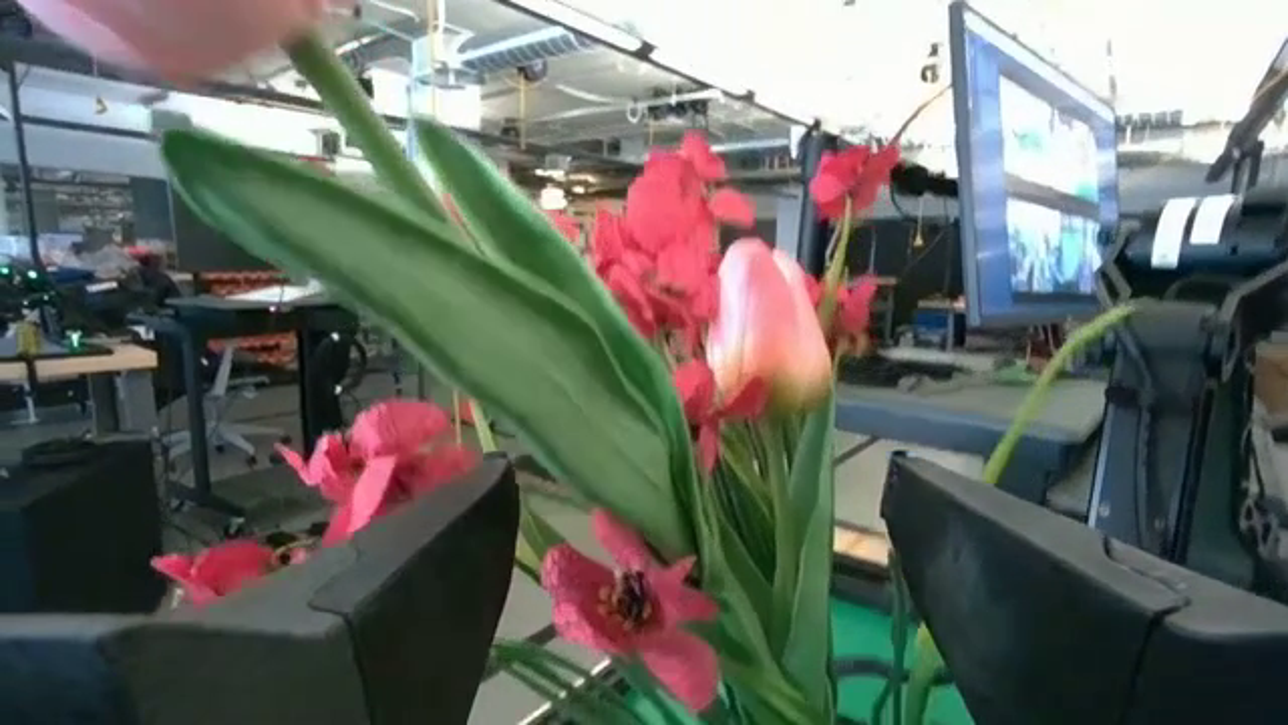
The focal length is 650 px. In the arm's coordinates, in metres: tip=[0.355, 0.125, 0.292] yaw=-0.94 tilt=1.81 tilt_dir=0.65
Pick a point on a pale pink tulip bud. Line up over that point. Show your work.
Pale pink tulip bud: pixel (765, 325)
Spot straight below the gripper: (699, 648)
Error right in the picture: about 0.016 m
Error up in the picture: about 0.049 m
Picture right, in the arm's axes = (cos(yaw), sin(yaw)) = (cos(-0.94), sin(-0.94)) = (0.590, -0.808)
Picture up, in the arm's axes = (-sin(yaw), cos(yaw)) = (0.808, 0.590)
Move = error right * picture right + error up * picture up = 0.016 * (0.590, -0.808) + 0.049 * (0.808, 0.590) = (0.049, 0.016) m
Target = tip + move = (0.355, 0.125) + (0.049, 0.016) = (0.404, 0.141) m
Length of the move = sqrt(0.049^2 + 0.016^2) = 0.052 m
Lined up already (within 0.02 m)? 0.052 >= 0.02, so no
